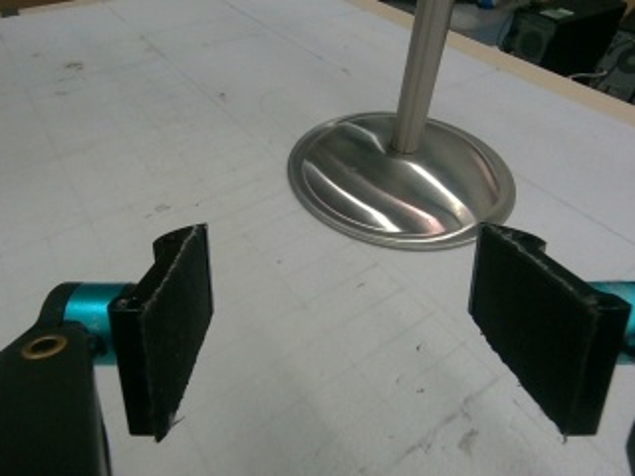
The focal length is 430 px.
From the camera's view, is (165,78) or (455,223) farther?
(165,78)

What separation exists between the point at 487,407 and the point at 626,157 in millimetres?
237

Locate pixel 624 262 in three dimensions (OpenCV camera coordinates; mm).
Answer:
(163, 13, 236)

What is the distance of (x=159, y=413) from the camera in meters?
0.071

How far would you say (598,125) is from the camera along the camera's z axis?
13.47 inches

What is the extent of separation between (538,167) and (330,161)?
14.2cm

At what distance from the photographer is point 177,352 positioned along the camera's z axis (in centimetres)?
8.1

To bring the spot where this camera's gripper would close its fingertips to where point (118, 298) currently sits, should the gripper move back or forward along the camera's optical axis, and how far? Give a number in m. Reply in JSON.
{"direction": "back", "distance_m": 0.041}

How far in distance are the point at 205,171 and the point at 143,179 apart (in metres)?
0.040

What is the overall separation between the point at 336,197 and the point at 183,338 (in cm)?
18.5

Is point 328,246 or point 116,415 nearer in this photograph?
point 116,415

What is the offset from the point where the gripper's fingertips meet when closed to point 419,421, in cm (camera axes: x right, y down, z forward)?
(3.6, 6.5, 5.7)

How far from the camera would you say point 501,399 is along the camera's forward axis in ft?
0.583

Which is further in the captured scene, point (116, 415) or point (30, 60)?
point (30, 60)

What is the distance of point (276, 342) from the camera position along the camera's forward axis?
19.3 cm

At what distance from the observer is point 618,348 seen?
0.068m

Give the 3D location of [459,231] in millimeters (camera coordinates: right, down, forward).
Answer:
(78, -4, 241)

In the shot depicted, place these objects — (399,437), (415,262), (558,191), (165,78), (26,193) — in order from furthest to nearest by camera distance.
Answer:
(165,78), (558,191), (26,193), (415,262), (399,437)

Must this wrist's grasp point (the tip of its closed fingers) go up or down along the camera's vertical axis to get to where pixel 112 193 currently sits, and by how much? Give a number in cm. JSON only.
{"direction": "up", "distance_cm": 3.4}

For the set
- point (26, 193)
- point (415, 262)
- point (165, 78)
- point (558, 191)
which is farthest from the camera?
point (165, 78)

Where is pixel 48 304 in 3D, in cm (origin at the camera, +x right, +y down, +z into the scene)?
(-4.9, 1.2, 7.6)

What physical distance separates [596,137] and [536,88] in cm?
8.3

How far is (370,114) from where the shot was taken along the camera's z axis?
0.334 meters

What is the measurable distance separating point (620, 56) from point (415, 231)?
1.816 meters

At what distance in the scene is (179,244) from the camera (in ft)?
0.293

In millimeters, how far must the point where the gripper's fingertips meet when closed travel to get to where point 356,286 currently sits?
108

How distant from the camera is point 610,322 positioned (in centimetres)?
6.8
